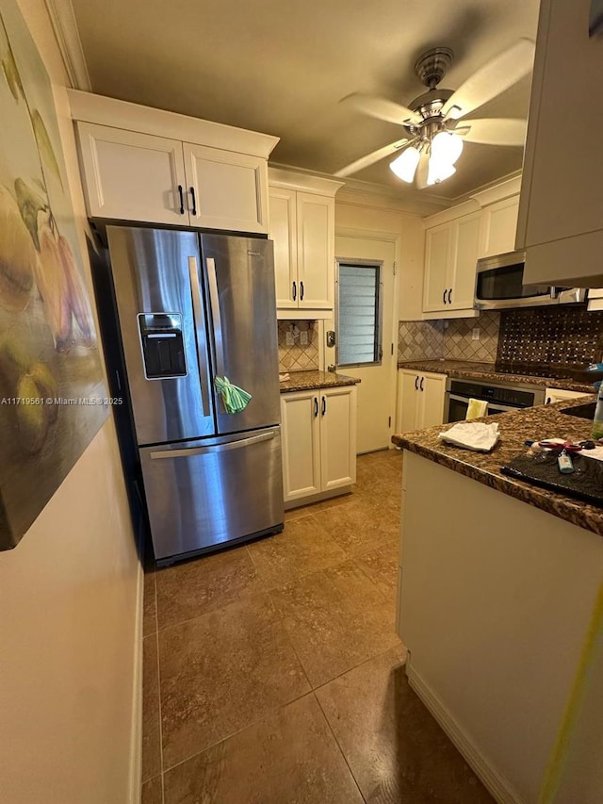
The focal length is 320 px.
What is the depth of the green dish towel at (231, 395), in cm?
178.9
